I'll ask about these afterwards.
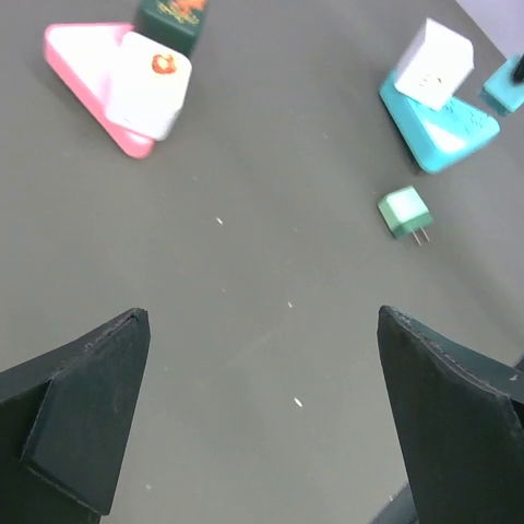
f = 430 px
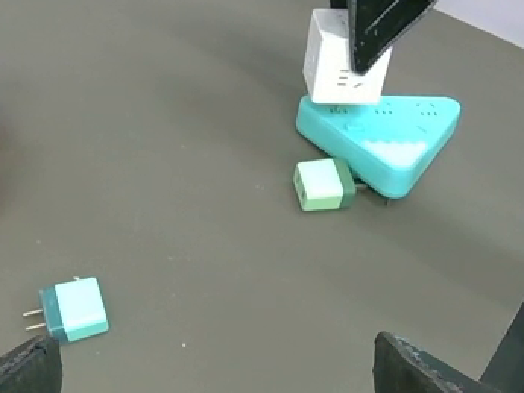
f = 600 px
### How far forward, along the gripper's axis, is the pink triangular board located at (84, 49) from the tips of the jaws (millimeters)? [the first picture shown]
316

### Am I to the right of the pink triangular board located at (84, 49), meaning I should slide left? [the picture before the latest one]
Yep

